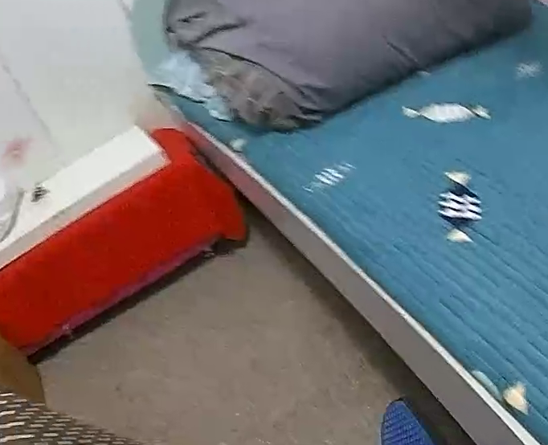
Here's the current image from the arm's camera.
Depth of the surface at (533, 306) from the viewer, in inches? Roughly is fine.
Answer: 21 in
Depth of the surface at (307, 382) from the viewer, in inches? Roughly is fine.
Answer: 42 in
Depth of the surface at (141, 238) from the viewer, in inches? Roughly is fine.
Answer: 53 in
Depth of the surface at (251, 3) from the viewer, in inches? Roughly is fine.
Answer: 43 in
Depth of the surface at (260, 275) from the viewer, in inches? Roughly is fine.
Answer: 55 in
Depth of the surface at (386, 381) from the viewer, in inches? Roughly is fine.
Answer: 39 in
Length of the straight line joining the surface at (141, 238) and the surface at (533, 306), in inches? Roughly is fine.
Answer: 42 in
